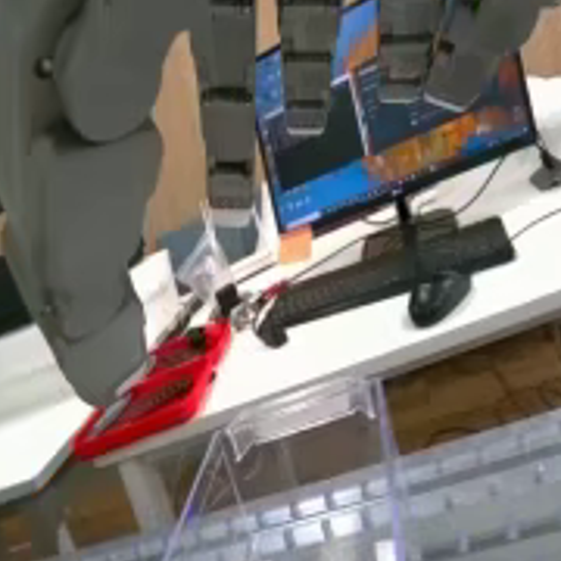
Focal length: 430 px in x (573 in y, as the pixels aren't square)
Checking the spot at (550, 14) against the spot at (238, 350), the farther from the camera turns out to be the spot at (550, 14).
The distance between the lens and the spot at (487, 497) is 238 mm.
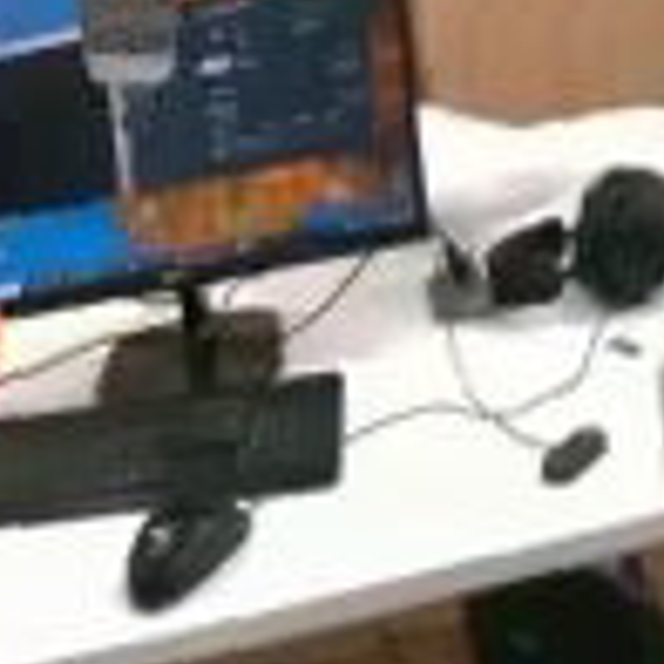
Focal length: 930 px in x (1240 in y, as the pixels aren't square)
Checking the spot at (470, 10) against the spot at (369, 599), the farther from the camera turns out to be the spot at (470, 10).
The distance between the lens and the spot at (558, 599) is 1073 mm.
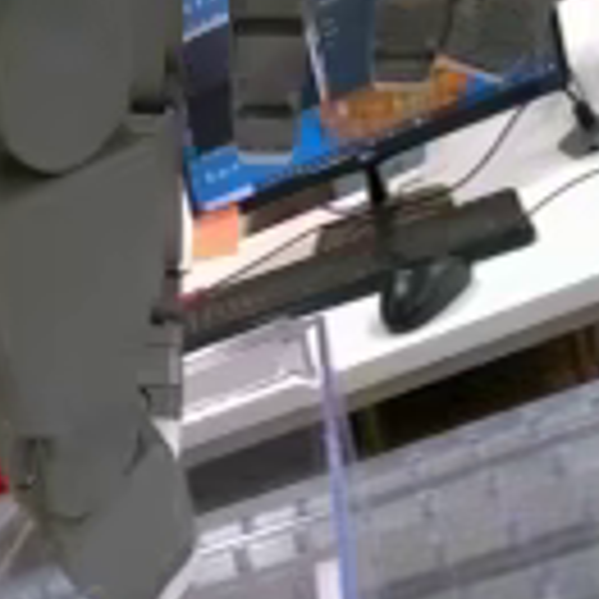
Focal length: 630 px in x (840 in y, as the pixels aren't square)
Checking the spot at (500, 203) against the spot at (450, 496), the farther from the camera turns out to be the spot at (500, 203).
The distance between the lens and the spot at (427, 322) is 589 mm.
